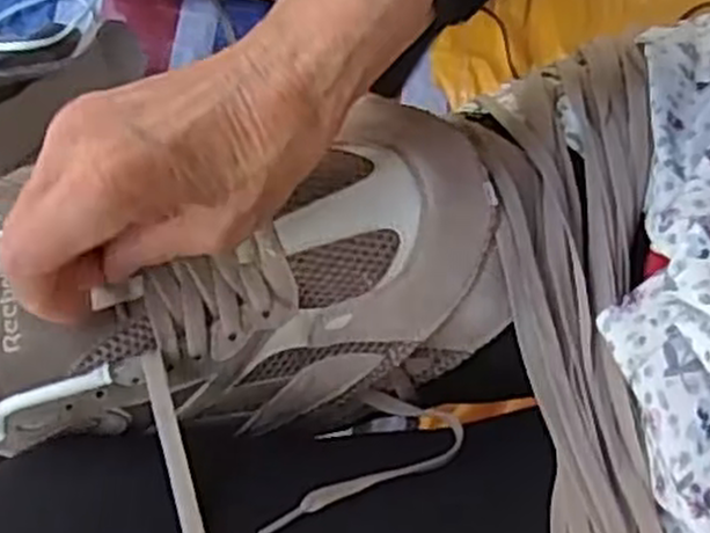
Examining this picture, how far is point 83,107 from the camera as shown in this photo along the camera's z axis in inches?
11.74

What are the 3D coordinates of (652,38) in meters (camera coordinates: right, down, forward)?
(0.142, -0.109, 0.431)

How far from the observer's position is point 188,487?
1.112ft

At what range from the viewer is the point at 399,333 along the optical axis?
38.0cm

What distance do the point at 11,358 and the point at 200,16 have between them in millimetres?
640

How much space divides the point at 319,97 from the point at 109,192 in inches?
3.07

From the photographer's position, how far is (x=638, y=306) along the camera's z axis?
345 mm

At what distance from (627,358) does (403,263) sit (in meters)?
0.09

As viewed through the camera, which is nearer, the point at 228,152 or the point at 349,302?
the point at 228,152

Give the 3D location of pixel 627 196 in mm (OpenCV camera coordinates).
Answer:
(116, -30, 386)

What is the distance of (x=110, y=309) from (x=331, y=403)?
0.361ft

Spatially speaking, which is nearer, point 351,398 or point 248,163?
point 248,163

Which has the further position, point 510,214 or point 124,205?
point 510,214

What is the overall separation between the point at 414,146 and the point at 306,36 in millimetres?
73

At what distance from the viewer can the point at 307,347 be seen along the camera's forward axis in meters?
0.38

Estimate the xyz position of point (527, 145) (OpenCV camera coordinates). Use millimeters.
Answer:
(77, -54, 404)

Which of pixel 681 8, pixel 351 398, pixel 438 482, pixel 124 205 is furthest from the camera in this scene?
pixel 681 8

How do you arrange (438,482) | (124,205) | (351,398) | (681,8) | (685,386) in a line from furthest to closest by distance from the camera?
1. (681,8)
2. (351,398)
3. (438,482)
4. (685,386)
5. (124,205)

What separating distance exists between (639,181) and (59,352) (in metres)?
0.25

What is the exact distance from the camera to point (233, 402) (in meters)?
0.39

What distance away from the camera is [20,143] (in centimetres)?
86.4

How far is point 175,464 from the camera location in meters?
0.34

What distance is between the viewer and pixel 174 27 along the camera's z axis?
0.92 meters
